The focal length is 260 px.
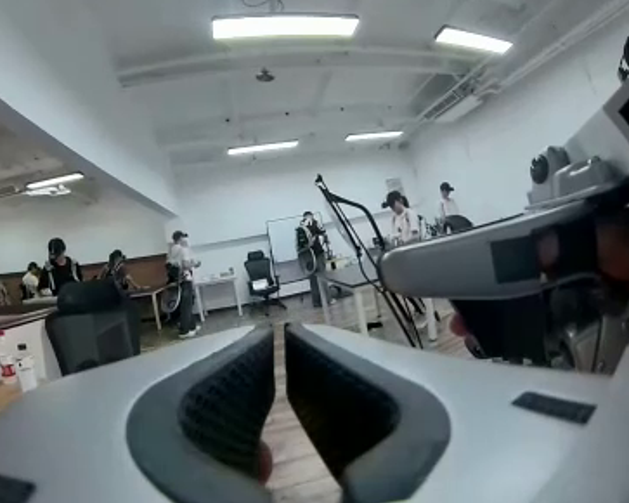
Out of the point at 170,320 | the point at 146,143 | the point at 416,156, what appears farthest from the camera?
the point at 416,156

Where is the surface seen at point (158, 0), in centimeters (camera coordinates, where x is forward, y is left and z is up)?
(140.0, 136.2, 223.7)

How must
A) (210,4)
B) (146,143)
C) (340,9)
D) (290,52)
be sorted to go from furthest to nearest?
1. (146,143)
2. (290,52)
3. (340,9)
4. (210,4)

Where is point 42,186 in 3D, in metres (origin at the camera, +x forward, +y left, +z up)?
(2.828, 4.472, 0.871)

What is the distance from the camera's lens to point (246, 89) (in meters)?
3.050

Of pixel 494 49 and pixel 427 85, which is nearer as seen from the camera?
pixel 494 49

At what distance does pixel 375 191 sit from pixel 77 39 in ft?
17.968

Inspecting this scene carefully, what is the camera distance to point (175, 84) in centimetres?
252.0

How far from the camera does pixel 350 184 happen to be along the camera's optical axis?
17.635 ft

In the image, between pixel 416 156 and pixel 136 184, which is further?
pixel 416 156

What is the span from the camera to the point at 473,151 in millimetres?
4513

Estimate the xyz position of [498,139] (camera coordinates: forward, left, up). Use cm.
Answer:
(402.2, -339.5, 184.7)

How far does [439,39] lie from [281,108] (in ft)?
8.483

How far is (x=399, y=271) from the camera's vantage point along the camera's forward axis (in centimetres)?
13.3

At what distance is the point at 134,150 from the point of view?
2.561 metres

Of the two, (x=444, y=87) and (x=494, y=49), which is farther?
(x=444, y=87)

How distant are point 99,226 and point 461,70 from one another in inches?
279.22

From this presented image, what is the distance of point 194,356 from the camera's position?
7.5 cm

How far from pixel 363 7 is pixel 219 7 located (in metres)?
1.627

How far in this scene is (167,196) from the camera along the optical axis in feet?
12.845

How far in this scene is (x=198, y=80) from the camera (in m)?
2.599

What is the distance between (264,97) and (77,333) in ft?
11.976

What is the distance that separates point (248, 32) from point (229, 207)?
362.9 cm
